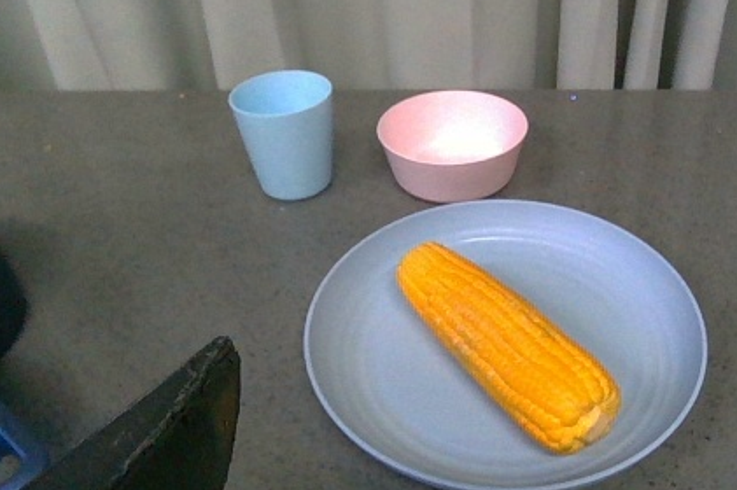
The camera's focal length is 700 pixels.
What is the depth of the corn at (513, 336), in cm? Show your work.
Real size ~ 4.7 cm
Opposite edges: (473, 376), (538, 312)
Apparent size = sqrt((538 - 473)**2 + (376 - 312)**2) = 91 px
Distance from the camera = focal length * real size / apparent size = 700 * 4.7 / 91 = 36.2 cm
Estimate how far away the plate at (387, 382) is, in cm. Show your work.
Real size ~ 21.7 cm
Opposite edges: (305, 348), (706, 348)
Apparent size = 706 - 305 = 401 px
Distance from the camera = focal length * real size / apparent size = 700 * 21.7 / 401 = 37.9 cm
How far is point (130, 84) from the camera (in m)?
0.722
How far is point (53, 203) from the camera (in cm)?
54.6
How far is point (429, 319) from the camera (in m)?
0.390
